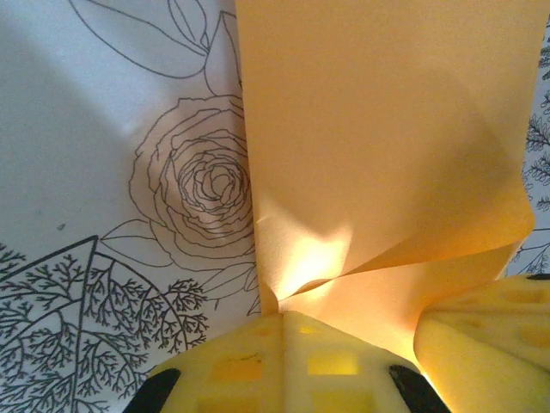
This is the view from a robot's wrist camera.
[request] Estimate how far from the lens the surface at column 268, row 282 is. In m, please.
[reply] That's 0.088 m.
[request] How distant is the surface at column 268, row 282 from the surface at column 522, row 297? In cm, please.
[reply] It comes to 7.3 cm.
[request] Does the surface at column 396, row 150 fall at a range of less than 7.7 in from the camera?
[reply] Yes
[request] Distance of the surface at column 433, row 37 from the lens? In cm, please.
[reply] It's about 8.7 cm away.
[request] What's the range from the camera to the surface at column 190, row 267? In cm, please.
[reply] About 8.0 cm.
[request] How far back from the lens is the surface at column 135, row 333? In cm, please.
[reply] The surface at column 135, row 333 sits about 7.9 cm away.
